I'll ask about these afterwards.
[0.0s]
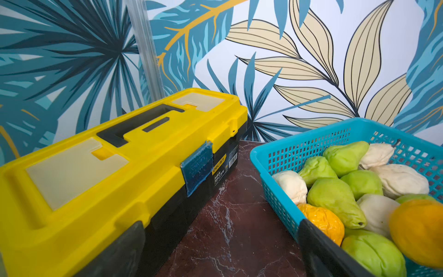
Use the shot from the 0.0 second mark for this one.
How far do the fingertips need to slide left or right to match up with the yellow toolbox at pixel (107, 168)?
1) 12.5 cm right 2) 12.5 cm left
2) 12.5 cm left
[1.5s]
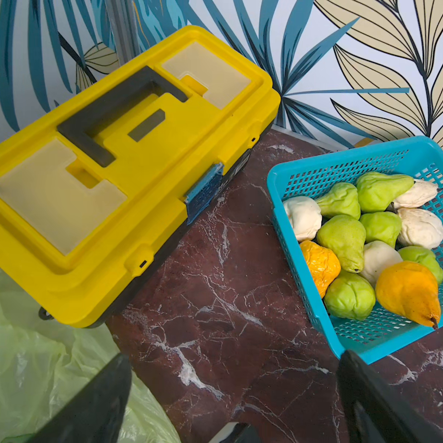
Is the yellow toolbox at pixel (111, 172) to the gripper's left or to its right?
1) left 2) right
1) left
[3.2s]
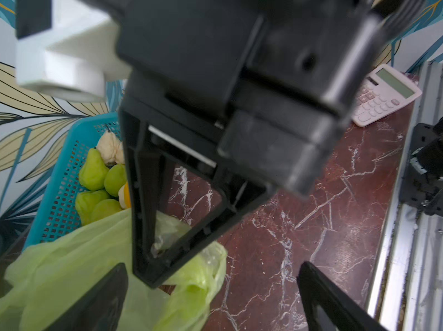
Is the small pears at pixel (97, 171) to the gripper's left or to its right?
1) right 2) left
2) left
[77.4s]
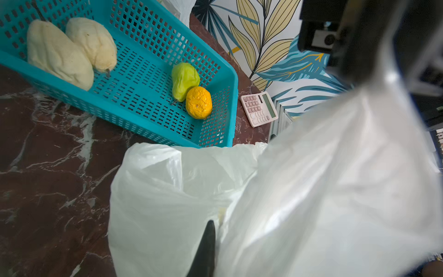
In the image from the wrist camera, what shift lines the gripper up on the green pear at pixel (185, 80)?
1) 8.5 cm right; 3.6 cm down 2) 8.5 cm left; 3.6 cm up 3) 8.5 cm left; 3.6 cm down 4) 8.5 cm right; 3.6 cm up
2) 8.5 cm left; 3.6 cm up
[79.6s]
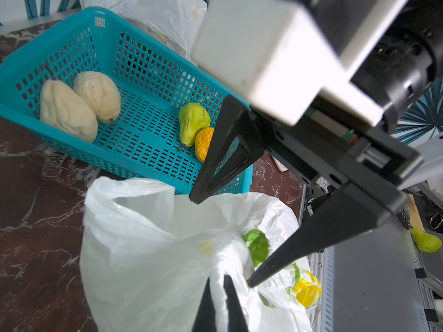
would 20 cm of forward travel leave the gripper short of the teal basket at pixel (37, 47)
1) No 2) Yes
2) Yes
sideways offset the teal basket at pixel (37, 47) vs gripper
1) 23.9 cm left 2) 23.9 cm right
1) 23.9 cm left
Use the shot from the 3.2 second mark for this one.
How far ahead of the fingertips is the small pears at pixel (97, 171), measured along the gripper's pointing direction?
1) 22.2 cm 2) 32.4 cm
2) 32.4 cm
